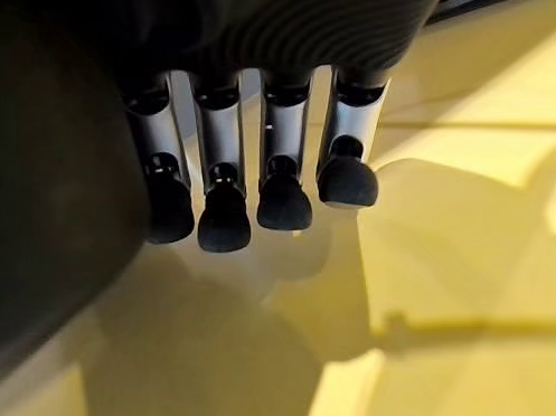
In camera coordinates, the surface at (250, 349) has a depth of 6 inches.
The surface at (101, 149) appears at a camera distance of 3 inches.
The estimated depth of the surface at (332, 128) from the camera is 4 inches.
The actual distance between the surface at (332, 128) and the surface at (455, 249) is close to 3 inches.
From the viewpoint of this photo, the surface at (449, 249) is 6 inches away.
